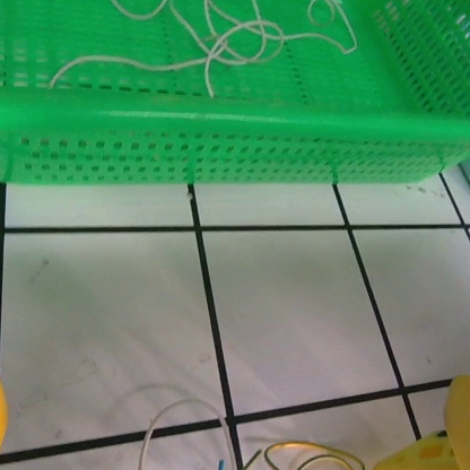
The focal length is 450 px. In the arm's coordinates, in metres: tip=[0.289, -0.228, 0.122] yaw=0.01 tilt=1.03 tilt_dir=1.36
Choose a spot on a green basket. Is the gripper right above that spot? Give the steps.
Green basket: at (458, 70)
Where the gripper would land: (131, 446)
Offset right in the image ≈ 0.196 m
Offset up in the image ≈ 0.240 m
Image right, in the arm's axes = (cos(yaw), sin(yaw)) = (cos(0.01), sin(0.01)) = (1.000, 0.010)
Image up, in the arm's axes = (-sin(yaw), cos(yaw)) = (-0.010, 1.000)
Move = offset right × image right + offset up × image up = 0.196 × (1.000, 0.010) + 0.240 × (-0.010, 1.000) = (0.194, 0.242) m
Target = tip + move = (0.289, -0.228) + (0.194, 0.242) = (0.483, 0.014) m
Distance to move = √(0.194² + 0.242²) = 0.310 m
Lined up (within 0.02 m)? 0.310 ≥ 0.02, so no
